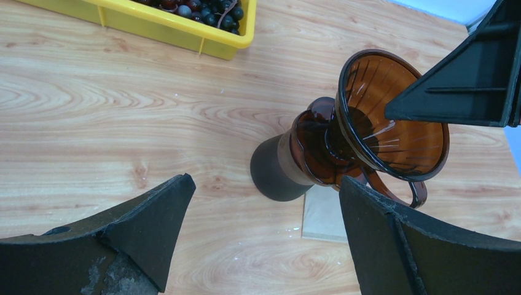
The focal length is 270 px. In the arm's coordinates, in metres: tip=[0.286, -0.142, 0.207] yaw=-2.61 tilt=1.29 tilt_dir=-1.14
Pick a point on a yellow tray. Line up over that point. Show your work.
Yellow tray: pixel (125, 15)
Spot straight below the gripper: (206, 221)
Error right in the picture ~ -0.129 m
Error up in the picture ~ 0.234 m
Picture right, in the arm's axes = (cos(yaw), sin(yaw)) = (cos(-2.61), sin(-2.61)) = (-0.862, -0.507)
Picture up, in the arm's axes = (-sin(yaw), cos(yaw)) = (0.507, -0.862)
Move = error right * picture right + error up * picture up = -0.129 * (-0.862, -0.507) + 0.234 * (0.507, -0.862) = (0.230, -0.136) m
New position = tip + move = (0.286, -0.142) + (0.230, -0.136) = (0.516, -0.278) m
Length of the move = sqrt(0.230**2 + (-0.136)**2) = 0.267 m
Already lined up (within 0.02 m)? 0.267 >= 0.02, so no
